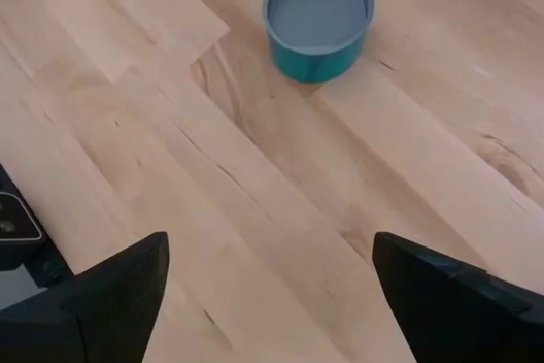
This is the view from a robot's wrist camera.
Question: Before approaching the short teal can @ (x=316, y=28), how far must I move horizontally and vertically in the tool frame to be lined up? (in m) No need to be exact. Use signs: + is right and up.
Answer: 0.03, 0.07

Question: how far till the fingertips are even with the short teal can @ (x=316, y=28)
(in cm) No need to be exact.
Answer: 13

